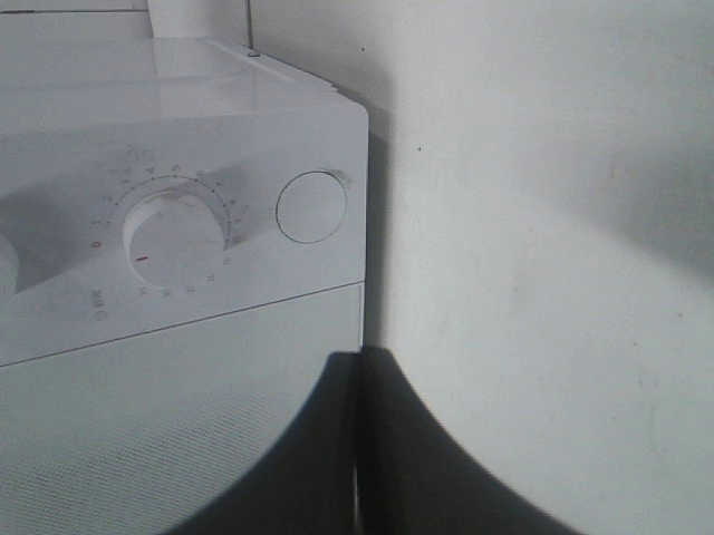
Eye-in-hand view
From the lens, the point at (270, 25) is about 15.8 in away.
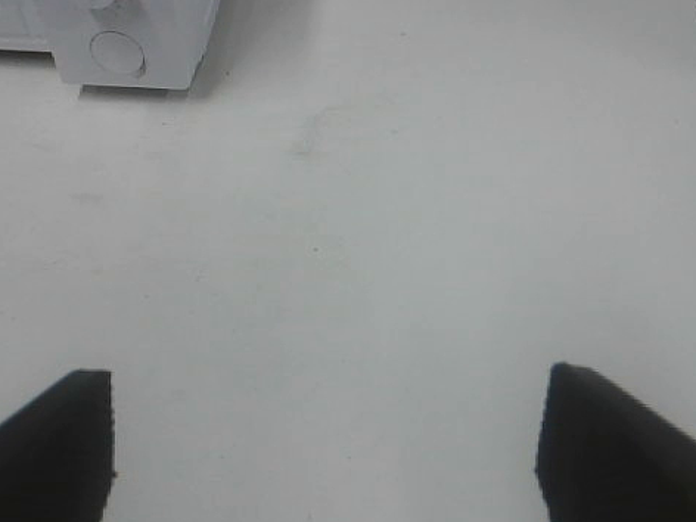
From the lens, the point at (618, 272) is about 17.4 in away.
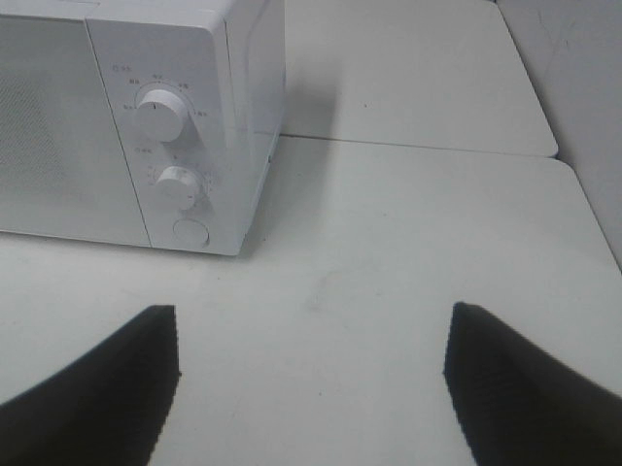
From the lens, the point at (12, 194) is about 18.6 in away.
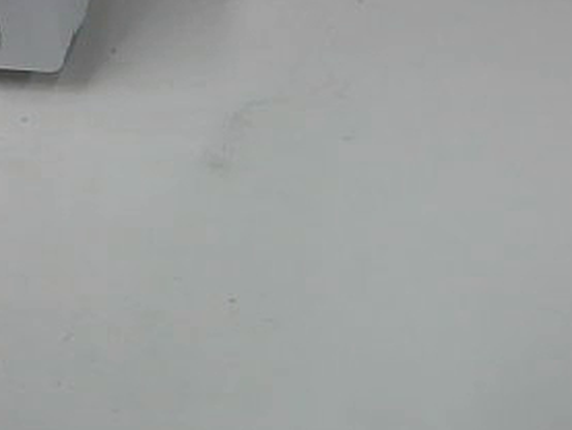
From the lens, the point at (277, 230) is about 18.7 in away.
